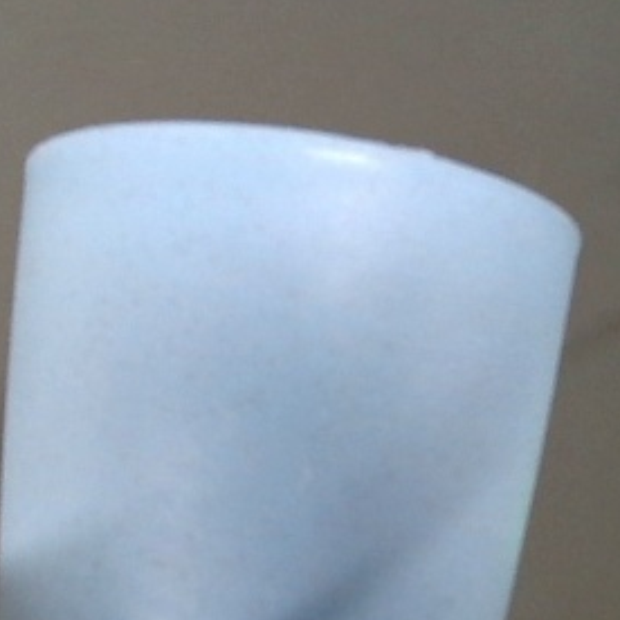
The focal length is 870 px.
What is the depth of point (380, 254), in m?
0.08
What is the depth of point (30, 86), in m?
0.42
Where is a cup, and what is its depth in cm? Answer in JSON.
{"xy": [286, 349], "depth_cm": 8.0}
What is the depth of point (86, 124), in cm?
43.0
